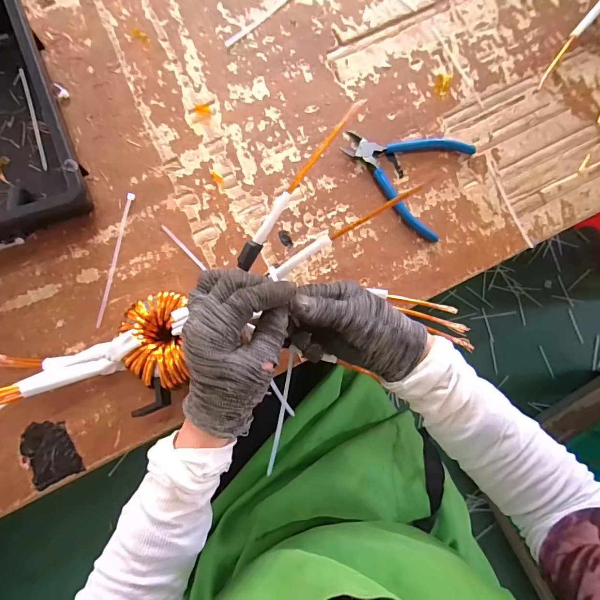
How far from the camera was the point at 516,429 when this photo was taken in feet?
1.043

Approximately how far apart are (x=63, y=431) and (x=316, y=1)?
553mm

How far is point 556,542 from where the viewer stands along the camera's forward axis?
0.296m

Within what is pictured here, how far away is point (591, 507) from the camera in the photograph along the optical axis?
30.4cm

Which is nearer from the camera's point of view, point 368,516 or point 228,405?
point 228,405

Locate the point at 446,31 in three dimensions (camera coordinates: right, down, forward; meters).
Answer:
(0.177, -0.324, 0.442)

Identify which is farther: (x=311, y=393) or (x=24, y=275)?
(x=311, y=393)

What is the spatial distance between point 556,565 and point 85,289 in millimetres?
499

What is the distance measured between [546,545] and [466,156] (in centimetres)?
39.3

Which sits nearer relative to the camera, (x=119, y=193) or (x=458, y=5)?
(x=119, y=193)

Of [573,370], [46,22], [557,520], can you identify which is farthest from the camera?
[573,370]

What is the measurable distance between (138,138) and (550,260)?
1.277m

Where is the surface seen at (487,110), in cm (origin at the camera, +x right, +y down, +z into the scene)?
(22.5, -22.8, 43.9)

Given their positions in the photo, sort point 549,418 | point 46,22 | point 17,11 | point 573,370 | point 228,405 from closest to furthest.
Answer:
1. point 228,405
2. point 17,11
3. point 46,22
4. point 549,418
5. point 573,370

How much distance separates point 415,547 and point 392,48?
1.725 feet

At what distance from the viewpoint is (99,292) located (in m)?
0.390

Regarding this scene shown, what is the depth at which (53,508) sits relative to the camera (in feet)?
3.968

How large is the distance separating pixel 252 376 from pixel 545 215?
15.50 inches

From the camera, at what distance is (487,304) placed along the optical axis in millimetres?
1177

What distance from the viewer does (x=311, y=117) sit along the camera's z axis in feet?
1.381

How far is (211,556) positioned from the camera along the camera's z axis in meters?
0.406

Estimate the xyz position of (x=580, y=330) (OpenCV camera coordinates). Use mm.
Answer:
(910, 98, 1180)

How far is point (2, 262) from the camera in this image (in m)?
0.386
